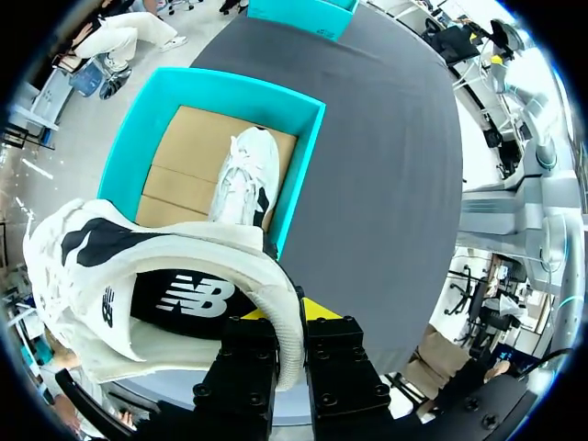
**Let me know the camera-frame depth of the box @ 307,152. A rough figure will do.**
The distance between the lens and the box @ 307,152 is 25 centimeters.

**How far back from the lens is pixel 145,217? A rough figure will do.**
The estimated depth of pixel 145,217 from the camera is 31 centimeters.

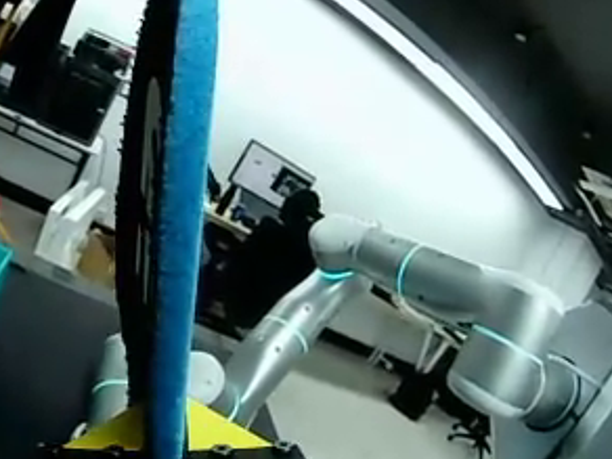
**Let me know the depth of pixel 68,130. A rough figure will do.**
The distance between the lens and pixel 68,130 is 236 centimeters.

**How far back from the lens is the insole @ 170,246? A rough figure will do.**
The estimated depth of the insole @ 170,246 from the camera is 7 centimeters.

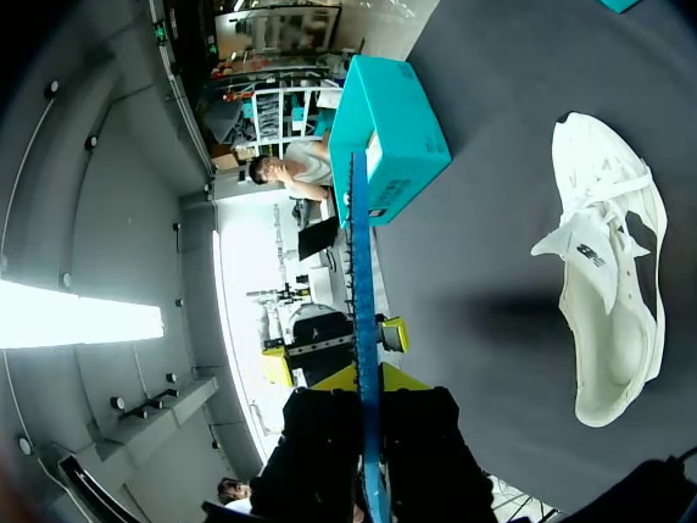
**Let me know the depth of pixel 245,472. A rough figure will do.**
The distance between the lens and pixel 245,472 is 378 centimeters.

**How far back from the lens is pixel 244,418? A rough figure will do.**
The estimated depth of pixel 244,418 from the camera is 407 centimeters.

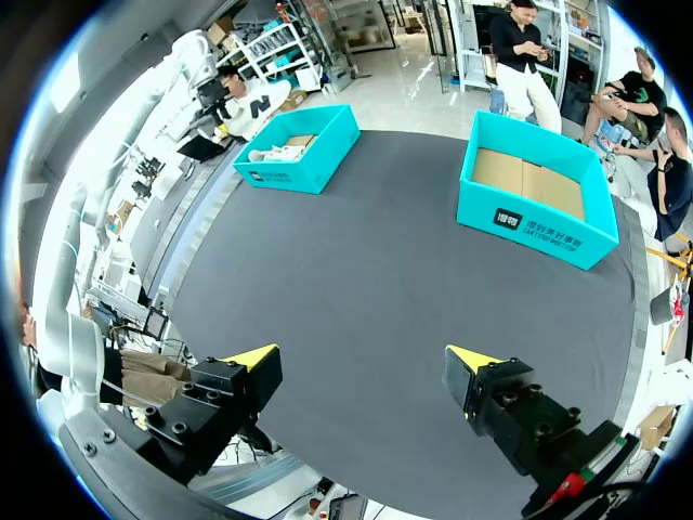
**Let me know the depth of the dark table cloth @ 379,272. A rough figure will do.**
The distance between the lens and the dark table cloth @ 379,272 is 50 centimeters.

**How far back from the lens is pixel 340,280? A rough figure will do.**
The estimated depth of pixel 340,280 from the camera is 52 centimeters.

